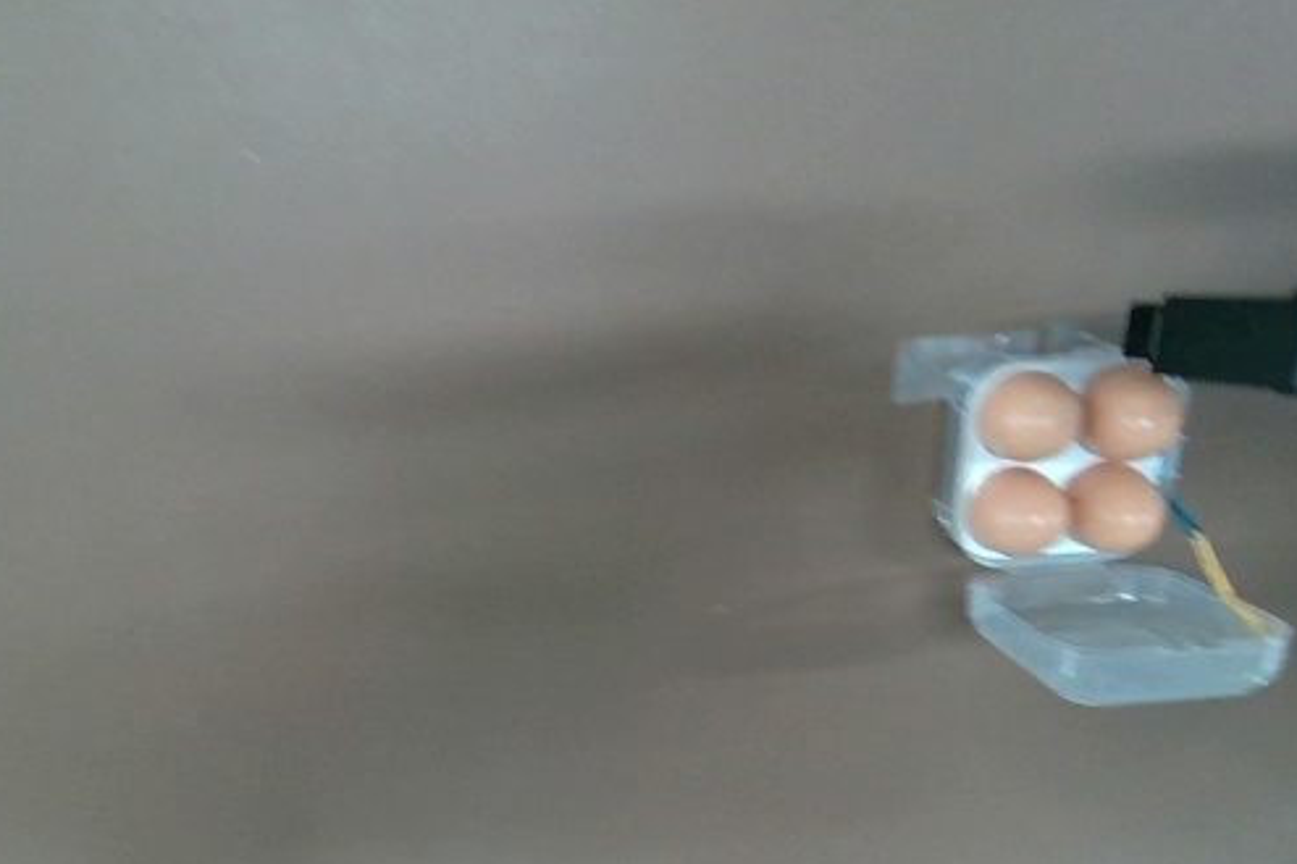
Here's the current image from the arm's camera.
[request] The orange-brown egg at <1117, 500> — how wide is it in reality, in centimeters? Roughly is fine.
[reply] 4 cm
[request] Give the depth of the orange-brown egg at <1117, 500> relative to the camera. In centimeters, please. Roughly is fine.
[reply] 47 cm
